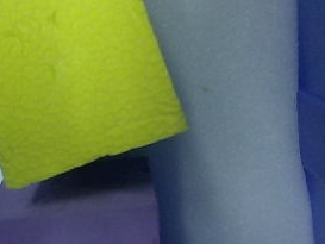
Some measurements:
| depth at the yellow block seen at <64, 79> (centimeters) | 15.9 |
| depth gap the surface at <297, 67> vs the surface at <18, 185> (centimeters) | 6.5 |
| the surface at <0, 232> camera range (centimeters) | 16.9 |
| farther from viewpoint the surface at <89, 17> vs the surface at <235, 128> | surface at <235, 128> |
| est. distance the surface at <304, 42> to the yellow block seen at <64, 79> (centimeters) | 10.4 |
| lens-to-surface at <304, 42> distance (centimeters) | 22.0 |
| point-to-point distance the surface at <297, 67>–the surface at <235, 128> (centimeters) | 3.4 |
